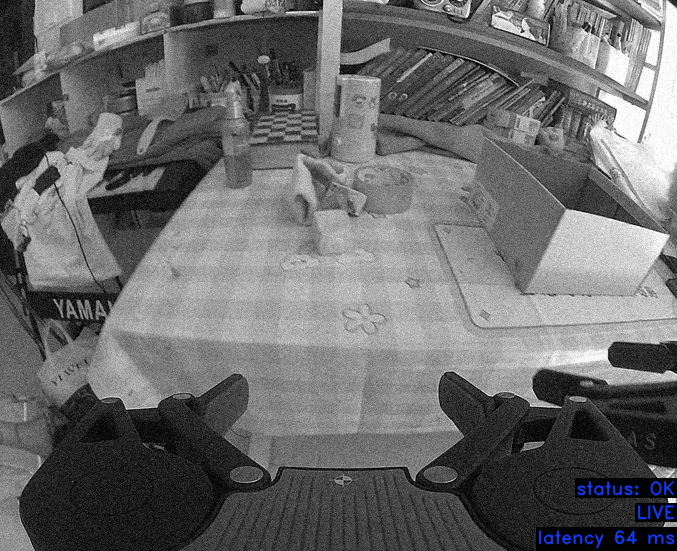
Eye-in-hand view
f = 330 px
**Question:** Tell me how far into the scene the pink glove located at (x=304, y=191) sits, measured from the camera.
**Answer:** 38.5cm

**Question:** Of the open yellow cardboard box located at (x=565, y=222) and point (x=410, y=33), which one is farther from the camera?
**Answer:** point (x=410, y=33)

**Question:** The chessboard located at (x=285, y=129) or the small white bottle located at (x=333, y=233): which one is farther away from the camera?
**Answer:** the chessboard

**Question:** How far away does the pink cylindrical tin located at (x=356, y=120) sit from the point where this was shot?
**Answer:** 54.4cm

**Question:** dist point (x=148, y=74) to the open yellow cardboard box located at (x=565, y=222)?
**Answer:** 104.6cm

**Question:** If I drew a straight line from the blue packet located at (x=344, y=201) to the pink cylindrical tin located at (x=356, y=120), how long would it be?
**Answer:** 21.5cm

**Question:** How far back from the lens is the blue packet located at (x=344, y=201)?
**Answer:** 42.6cm

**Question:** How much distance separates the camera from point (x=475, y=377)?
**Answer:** 30.1cm

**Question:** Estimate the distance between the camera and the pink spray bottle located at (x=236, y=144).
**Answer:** 45.4cm

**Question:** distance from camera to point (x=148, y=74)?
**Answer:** 71.9cm

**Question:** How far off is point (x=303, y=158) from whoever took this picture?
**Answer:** 40.9cm

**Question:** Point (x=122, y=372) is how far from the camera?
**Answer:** 31.0cm

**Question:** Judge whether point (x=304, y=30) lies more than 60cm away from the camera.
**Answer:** yes

